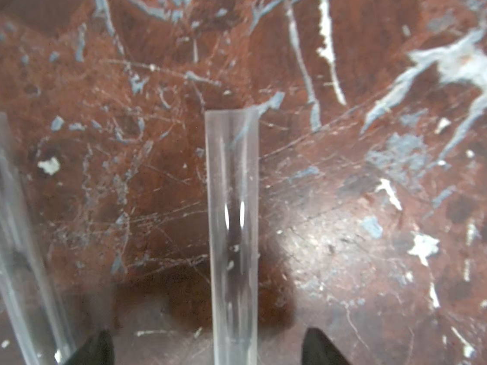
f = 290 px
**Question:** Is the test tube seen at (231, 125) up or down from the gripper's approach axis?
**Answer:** up

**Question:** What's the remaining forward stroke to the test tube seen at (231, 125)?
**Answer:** approx. 1.0 inches

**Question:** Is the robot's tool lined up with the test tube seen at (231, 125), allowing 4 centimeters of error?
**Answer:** nope

